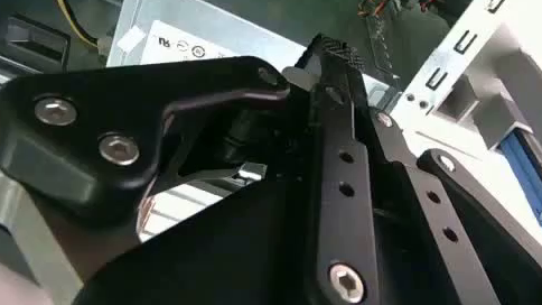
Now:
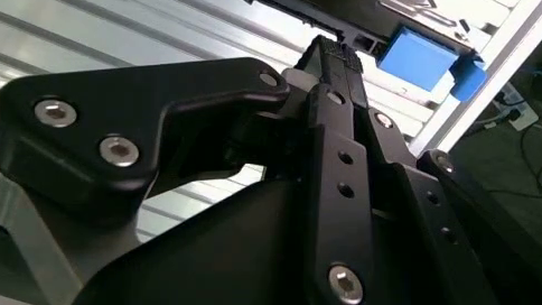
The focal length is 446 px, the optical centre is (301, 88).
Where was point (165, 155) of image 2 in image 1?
on the gripper
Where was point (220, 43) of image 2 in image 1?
hidden
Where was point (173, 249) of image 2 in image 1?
on the gripper
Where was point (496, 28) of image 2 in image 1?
out of view
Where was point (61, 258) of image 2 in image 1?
on the gripper
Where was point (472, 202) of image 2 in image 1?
on the gripper
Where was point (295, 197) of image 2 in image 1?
on the gripper
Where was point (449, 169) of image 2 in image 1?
on the gripper
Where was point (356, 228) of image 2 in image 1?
on the gripper
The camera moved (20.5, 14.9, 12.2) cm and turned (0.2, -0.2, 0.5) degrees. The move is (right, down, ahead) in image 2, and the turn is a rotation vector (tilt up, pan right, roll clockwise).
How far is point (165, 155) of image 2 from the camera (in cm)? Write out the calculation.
Same point in image 1: it moves with the camera, so can't triangulate
Estimated depth ≈ 9.6 cm
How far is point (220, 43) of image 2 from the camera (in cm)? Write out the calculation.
Same point in image 1: hidden, so can't triangulate
Estimated depth ≈ 35.8 cm
